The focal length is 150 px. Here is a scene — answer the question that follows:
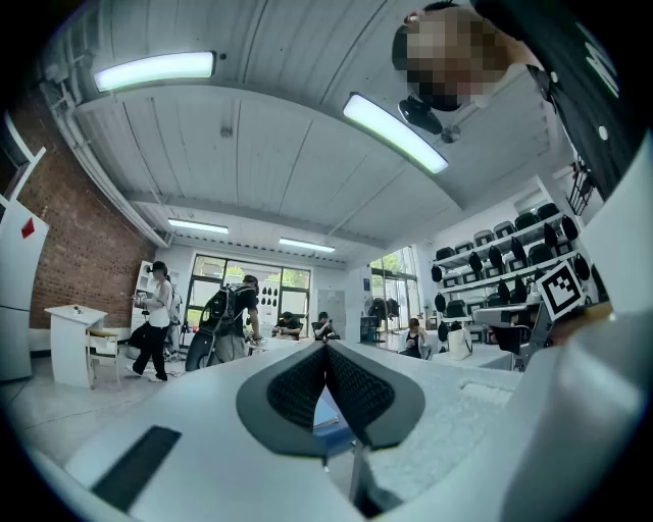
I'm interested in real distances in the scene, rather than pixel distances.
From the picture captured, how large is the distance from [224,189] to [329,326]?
3.56 metres

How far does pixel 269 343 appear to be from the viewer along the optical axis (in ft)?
6.39

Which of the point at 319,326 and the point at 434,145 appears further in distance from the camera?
the point at 319,326

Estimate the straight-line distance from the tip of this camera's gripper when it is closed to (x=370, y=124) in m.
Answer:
1.54

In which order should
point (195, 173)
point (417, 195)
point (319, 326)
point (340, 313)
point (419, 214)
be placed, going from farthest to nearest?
point (340, 313), point (319, 326), point (419, 214), point (417, 195), point (195, 173)

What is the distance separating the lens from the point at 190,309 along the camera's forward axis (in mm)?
3346

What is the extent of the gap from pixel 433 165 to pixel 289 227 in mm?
2433

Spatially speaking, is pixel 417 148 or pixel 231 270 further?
pixel 231 270

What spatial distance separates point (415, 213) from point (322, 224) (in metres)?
1.87

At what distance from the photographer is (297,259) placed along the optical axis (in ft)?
15.50

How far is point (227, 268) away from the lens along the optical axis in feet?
13.21

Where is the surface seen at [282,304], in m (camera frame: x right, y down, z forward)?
(-1.353, 1.334, 4.524)

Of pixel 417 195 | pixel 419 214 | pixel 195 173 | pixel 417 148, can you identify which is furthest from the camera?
pixel 419 214

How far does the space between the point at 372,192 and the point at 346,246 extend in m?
2.06

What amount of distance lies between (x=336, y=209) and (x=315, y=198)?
45.1cm

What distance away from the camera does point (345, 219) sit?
9.213 ft

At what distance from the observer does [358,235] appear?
351.4cm

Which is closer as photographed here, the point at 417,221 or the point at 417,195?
the point at 417,195

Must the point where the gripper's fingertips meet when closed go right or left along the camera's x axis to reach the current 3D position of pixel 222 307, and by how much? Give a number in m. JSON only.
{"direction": "left", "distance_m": 0.980}

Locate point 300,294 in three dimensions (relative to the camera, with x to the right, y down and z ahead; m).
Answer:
(-0.835, 1.078, 4.873)

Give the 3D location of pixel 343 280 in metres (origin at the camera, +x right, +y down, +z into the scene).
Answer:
(0.598, 0.705, 5.356)

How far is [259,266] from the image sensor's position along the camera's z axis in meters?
4.49

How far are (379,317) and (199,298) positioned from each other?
226.66 inches

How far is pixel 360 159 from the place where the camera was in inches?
66.81

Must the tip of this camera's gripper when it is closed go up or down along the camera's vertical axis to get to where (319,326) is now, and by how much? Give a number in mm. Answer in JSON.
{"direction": "down", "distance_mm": 1578}

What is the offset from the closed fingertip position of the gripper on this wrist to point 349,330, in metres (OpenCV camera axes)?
(0.706, 2.112, 4.373)

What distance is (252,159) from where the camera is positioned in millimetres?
1639
